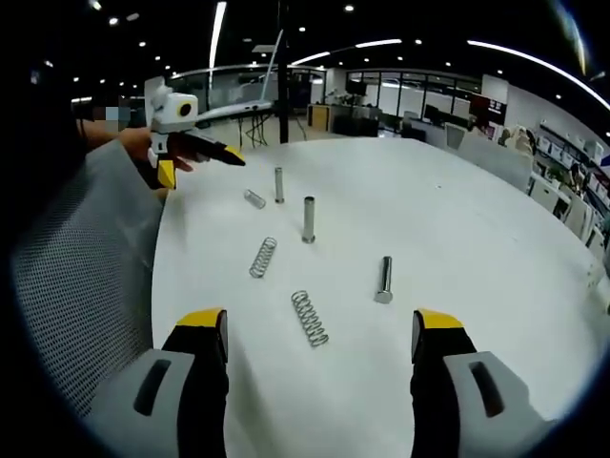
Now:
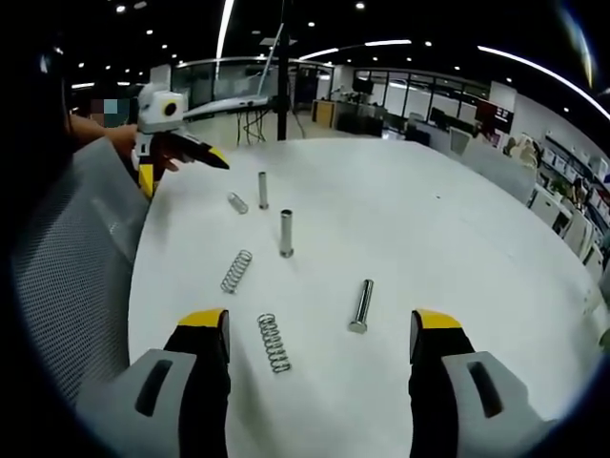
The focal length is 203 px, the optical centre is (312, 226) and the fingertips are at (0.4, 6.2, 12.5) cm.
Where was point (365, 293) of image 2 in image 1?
[386, 267]
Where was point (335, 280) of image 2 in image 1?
[356, 259]
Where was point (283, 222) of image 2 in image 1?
[306, 209]
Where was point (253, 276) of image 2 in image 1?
[279, 261]
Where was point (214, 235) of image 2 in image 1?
[236, 228]
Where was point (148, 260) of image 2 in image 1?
[168, 256]
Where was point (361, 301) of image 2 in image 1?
[384, 274]
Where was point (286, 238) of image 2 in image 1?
[309, 224]
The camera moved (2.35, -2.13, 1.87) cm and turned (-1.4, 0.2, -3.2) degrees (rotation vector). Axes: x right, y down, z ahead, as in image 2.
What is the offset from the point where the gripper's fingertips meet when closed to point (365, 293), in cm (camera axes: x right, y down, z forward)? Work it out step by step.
In image 1: (386, 267)
Lens distortion: small
With the camera's turn undone = (386, 267) rotated by (1.4, -0.2, 3.2) degrees = (383, 266)
Shift in y = 266 - 293 = -27 px
Pixels from centre = 266 - 226 = 40 px
Depth = (focal length · move down - pixels from centre · move ahead) / shift = (203 · (-2.13) - 40 · 1.87) / (-27) = (-432.39 - 74.8) / (-27) = -507.19 / (-27) = 18.8 cm
Right of the camera ≈ 5.2 cm
Down from the camera ≈ 6.5 cm
From the fingertips = (right, down, depth) - fingertips = (5.2, 6.5, 18.8) - (0.4, 6.2, 12.5) = (4.8, 0.3, 6.3) cm
Between the fingers? no
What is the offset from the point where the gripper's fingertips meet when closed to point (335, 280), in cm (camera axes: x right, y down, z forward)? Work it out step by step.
In image 1: (356, 259)
Lens distortion: small
With the camera's turn undone = (356, 259) rotated by (1.4, -0.2, 3.2) degrees = (353, 256)
Shift in y = 256 - 280 = -24 px
Pixels from centre = 256 - 226 = 30 px
Depth = (focal length · move down - pixels from centre · move ahead) / shift = (203 · (-2.13) - 30 · 1.87) / (-24) = (-432.39 - 56.1) / (-24) = -488.49 / (-24) = 20.4 cm
Right of the camera = (x - centre x) · depth / focal length = (335 - 312) · 20.4 / 203 = 2.3 cm
Down from the camera = (y - centre y) · depth / focal length = (280 - 226) · 20.4 / 203 = 5.4 cm
From the fingertips = (right, down, depth) - fingertips = (2.3, 5.4, 20.4) - (0.4, 6.2, 12.5) = (1.9, -0.8, 7.9) cm
Between the fingers? no
